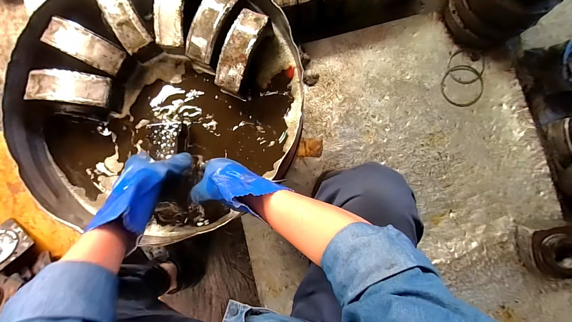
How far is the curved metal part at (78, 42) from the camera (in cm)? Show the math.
Endpoints: (47, 26), (121, 63)
True size: about 16.7 cm
Apparent size = sqrt((121 - 47)^2 + (63 - 26)^2) = 83 px
Focal length: about 250 px
Depth = focal length * true size / apparent size = 250 * 16.7 / 83 = 50.3 cm
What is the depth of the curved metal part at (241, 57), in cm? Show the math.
Endpoints: (252, 11), (227, 93)
True size: about 17.7 cm
Apparent size = sqrt((252 - 227)^2 + (93 - 11)^2) = 86 px
Depth = focal length * true size / apparent size = 250 * 17.7 / 86 = 51.5 cm
